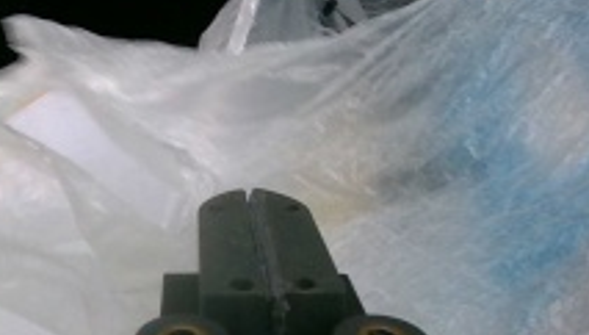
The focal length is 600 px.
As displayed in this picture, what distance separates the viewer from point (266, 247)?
94mm

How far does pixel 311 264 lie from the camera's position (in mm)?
88

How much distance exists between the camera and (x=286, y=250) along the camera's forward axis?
92 millimetres

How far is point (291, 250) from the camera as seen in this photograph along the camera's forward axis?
0.092 metres

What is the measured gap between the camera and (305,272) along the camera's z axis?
0.085 metres

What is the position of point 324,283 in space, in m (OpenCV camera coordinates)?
(0.004, 0.016, 0.083)

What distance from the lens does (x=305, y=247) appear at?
94mm

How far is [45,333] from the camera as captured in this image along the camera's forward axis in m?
0.329

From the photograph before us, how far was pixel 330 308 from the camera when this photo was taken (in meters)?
0.080

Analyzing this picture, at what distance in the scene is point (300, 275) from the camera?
0.277 feet
